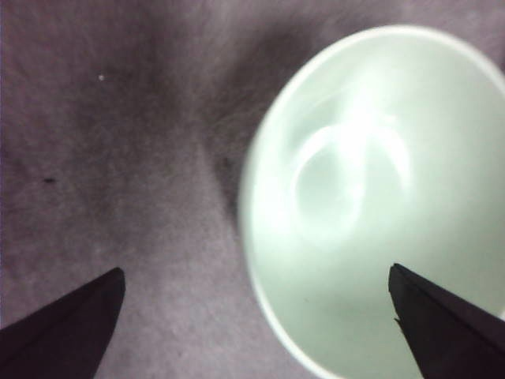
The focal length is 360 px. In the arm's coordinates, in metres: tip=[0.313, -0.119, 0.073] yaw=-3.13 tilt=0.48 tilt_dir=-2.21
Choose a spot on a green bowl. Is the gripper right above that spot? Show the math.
Green bowl: pixel (379, 197)
Where the gripper would land: (251, 269)
Gap right in the image ≈ 0.080 m
Gap up in the image ≈ 0.027 m
Image right, in the arm's axes = (cos(yaw), sin(yaw)) = (cos(-3.13), sin(-3.13)) = (-1.000, -0.012)
Image up, in the arm's axes = (-sin(yaw), cos(yaw)) = (0.012, -1.000)
Move = gap right · image right + gap up · image up = 0.080 · (-1.000, -0.012) + 0.027 · (0.012, -1.000) = (-0.080, -0.028) m
New position = tip + move = (0.313, -0.119) + (-0.080, -0.028) = (0.233, -0.147) m
Distance to move = √((-0.080)² + (-0.028)²) = 0.085 m
Lined up (within 0.02 m)? 0.085 ≥ 0.02, so no
